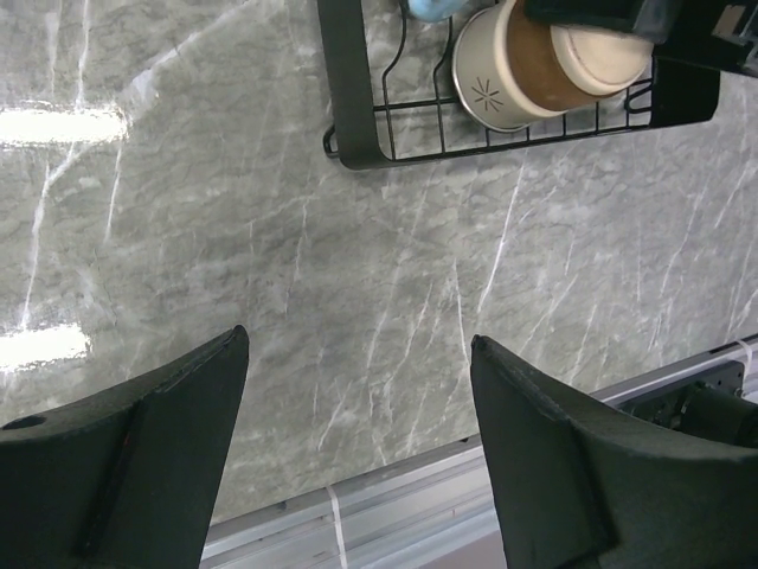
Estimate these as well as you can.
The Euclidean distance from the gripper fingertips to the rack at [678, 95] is 354 mm.
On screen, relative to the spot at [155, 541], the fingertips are higher.
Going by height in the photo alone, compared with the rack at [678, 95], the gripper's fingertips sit lower.
